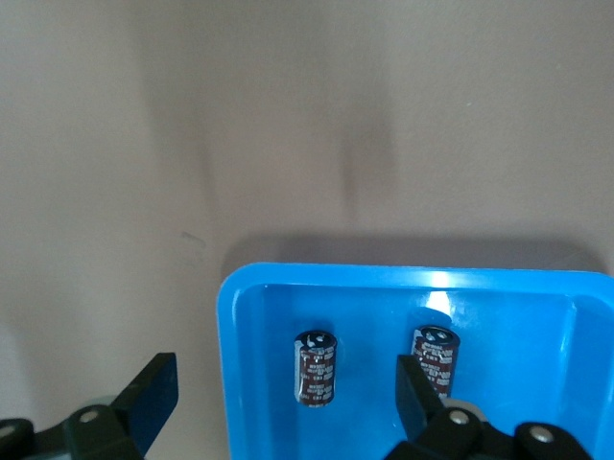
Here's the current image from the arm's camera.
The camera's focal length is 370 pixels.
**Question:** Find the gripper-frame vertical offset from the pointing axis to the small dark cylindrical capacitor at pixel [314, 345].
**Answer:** The up/down move of the end effector in its own frame that lines it up with the small dark cylindrical capacitor at pixel [314, 345] is 2.3 centimetres down.

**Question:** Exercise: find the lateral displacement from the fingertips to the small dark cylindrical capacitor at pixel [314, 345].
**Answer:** Approximately 1.3 centimetres right.

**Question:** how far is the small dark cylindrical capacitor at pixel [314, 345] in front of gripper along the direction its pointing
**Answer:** The small dark cylindrical capacitor at pixel [314, 345] is 9.0 centimetres ahead.

